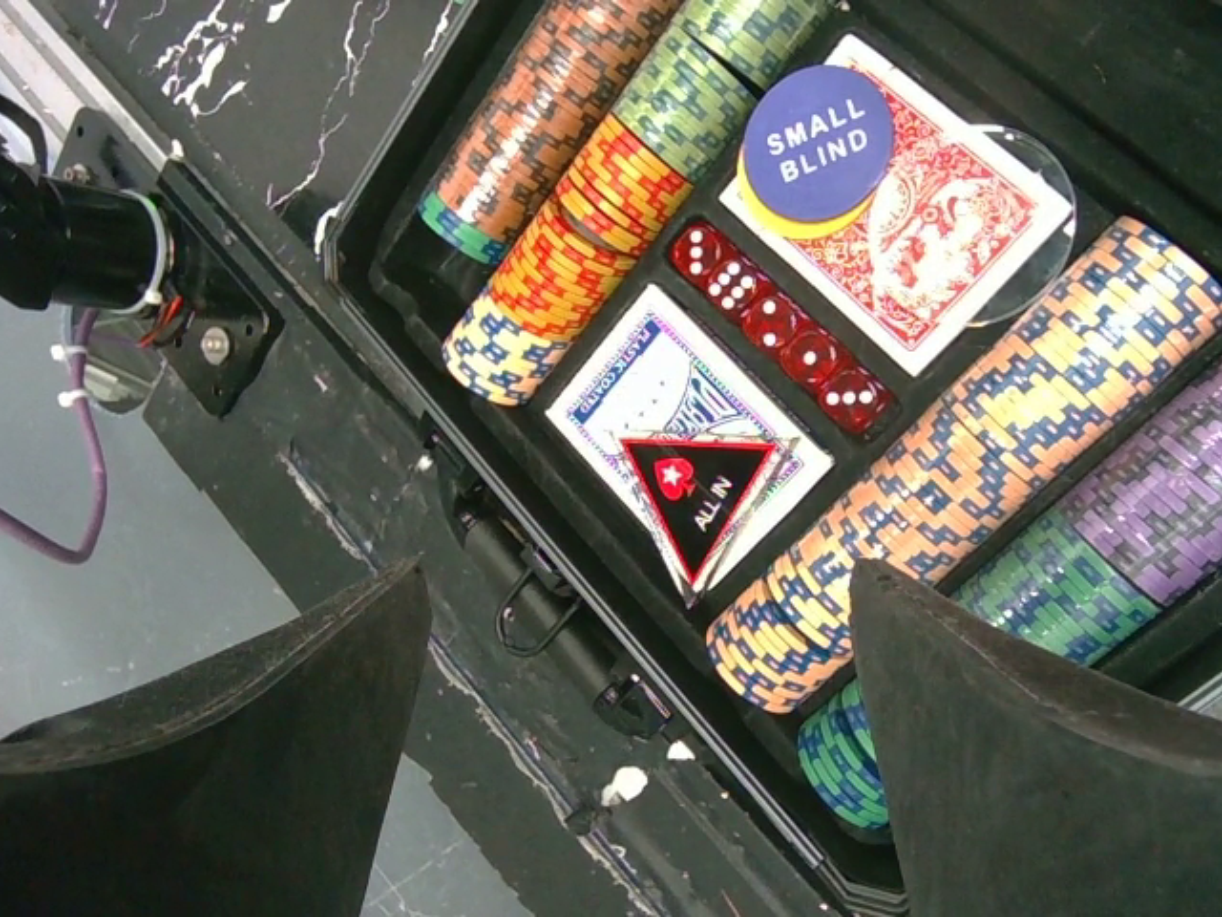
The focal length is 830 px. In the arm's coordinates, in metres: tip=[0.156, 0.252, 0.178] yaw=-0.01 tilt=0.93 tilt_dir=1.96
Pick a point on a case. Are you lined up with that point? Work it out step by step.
Case: at (405, 281)
Spot straight below the gripper: (820, 512)
Offset right in the image ≈ -0.171 m
Offset up in the image ≈ 0.088 m
Image right, in the arm's axes = (cos(yaw), sin(yaw)) = (cos(-0.01), sin(-0.01)) = (1.000, -0.010)
Image up, in the arm's axes = (-sin(yaw), cos(yaw)) = (0.010, 1.000)
Move = offset right * image right + offset up * image up = -0.171 * (1.000, -0.010) + 0.088 * (0.010, 1.000) = (-0.170, 0.090) m
New position = tip + move = (0.156, 0.252) + (-0.170, 0.090) = (-0.014, 0.342) m
Length of the move = sqrt((-0.170)^2 + 0.090^2) = 0.192 m
Lined up (within 0.02 m)? 0.192 >= 0.02, so no
